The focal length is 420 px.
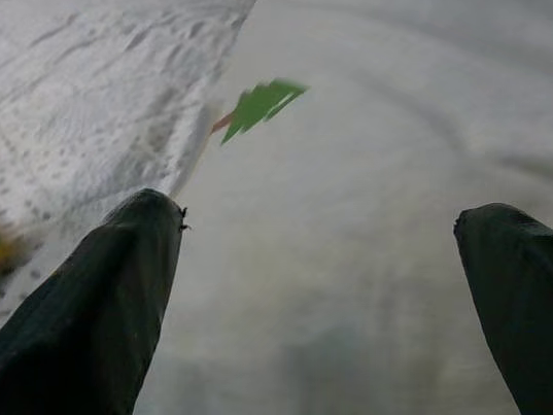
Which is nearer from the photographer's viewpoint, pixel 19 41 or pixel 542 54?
pixel 542 54

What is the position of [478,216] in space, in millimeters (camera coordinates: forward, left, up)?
(94, -46, -2)

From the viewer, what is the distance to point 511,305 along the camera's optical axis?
7.9cm

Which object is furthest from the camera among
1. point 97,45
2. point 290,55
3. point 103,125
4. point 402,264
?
point 97,45

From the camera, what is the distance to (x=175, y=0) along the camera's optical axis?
0.832 metres

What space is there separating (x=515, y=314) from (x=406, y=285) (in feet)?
0.146

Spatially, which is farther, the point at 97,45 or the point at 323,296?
the point at 97,45

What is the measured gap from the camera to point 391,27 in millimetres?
186

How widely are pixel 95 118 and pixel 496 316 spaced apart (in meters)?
0.451

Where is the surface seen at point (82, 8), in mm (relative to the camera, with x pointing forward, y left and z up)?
(788, 362, 372)

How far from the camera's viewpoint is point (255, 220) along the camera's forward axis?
15.3 centimetres

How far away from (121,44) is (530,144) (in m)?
0.636

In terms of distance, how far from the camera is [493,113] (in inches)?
5.32

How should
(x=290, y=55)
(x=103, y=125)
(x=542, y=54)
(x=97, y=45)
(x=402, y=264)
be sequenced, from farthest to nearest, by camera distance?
(x=97, y=45) → (x=103, y=125) → (x=290, y=55) → (x=542, y=54) → (x=402, y=264)

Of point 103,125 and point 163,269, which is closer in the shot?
point 163,269

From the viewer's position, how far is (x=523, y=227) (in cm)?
8.0

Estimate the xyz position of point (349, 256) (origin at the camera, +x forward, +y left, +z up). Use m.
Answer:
(0.131, -0.023, -0.015)

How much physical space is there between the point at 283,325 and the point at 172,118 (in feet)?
1.192

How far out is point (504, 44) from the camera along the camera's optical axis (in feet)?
0.512

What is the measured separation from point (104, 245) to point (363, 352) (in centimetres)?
8.3

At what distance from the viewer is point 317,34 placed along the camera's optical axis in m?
0.210

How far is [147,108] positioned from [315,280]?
0.395 meters

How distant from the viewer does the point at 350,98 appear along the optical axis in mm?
165
